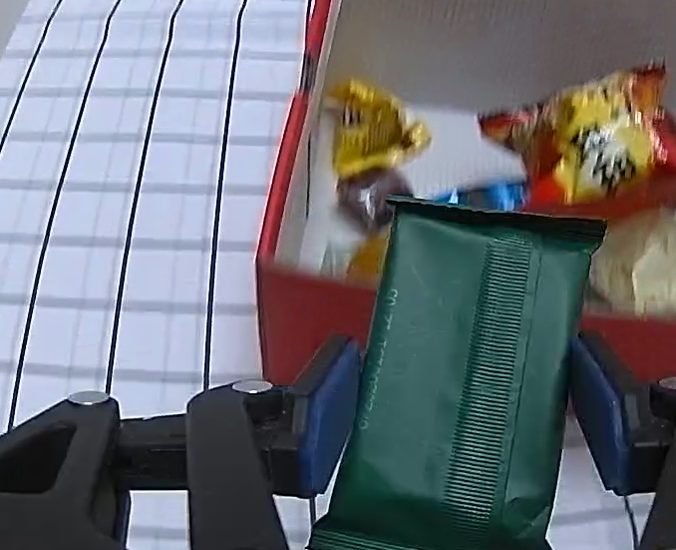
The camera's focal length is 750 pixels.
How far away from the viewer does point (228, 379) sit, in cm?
35.3 centimetres
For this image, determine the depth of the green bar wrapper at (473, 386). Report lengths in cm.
15.1 centimetres
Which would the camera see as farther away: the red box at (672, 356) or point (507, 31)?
Point (507, 31)
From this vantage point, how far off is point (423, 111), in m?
0.461 metres
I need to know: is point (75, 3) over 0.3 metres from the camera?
Yes
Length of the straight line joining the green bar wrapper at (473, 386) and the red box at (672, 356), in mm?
164 millimetres
